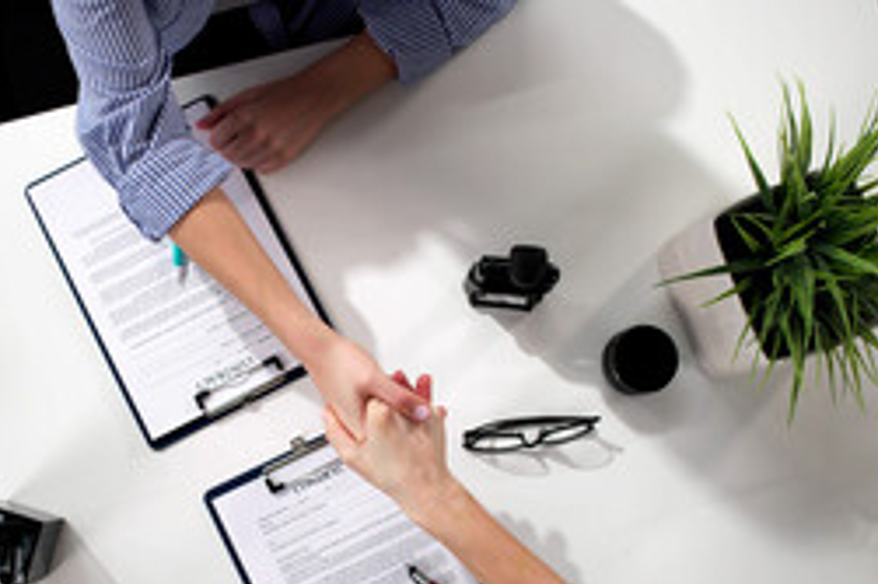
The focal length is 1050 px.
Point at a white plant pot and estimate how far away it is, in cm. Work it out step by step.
Location: (697, 309)
Opposite edges: (683, 229), (736, 375)
Size in the image = √((736 - 683)² + (375 - 229)²) = 155 px
True size ≈ 16.1 cm
Depth = focal length × true size / size in the image = 1050 × 16.1 / 155 = 109.1 cm
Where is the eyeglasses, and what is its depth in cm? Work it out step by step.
Location: (526, 431)
Opposite edges: (463, 442), (596, 421)
Size in the image = √((596 - 463)² + (442 - 421)²) = 135 px
True size ≈ 14.3 cm
Depth = focal length × true size / size in the image = 1050 × 14.3 / 135 = 111.2 cm
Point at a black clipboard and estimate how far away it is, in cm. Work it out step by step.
Location: (197, 396)
Opposite edges: (82, 159), (246, 403)
Size in the image = √((246 - 82)² + (403 - 159)²) = 294 px
True size ≈ 32.0 cm
Depth = focal length × true size / size in the image = 1050 × 32.0 / 294 = 114.3 cm
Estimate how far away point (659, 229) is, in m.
1.16
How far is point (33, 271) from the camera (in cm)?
118.2
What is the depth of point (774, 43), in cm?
117.4
